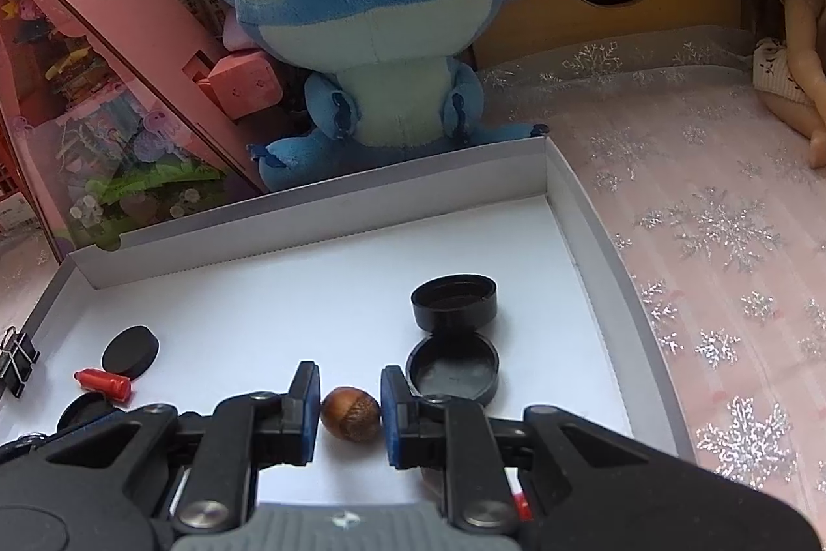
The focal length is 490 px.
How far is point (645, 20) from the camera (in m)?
0.278
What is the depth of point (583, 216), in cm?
18.2
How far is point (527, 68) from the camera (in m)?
0.304
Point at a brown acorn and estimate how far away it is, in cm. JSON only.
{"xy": [351, 413], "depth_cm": 16.2}
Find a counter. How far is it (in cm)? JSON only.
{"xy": [712, 233], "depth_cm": 18.1}
